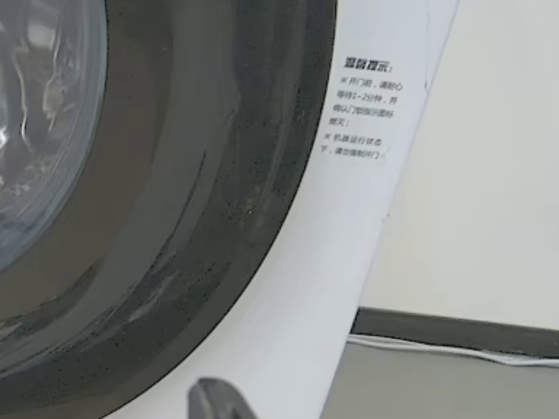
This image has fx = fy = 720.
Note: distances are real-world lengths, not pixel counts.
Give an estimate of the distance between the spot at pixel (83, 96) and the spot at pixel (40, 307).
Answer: That's roughly 11.2 centimetres.
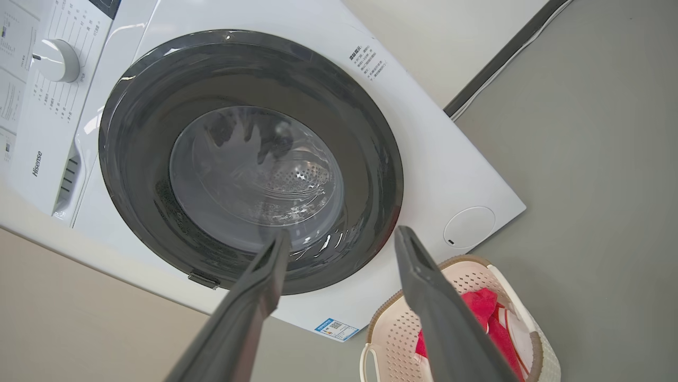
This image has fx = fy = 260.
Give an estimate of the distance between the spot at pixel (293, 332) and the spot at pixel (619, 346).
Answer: That's roughly 94.3 centimetres.
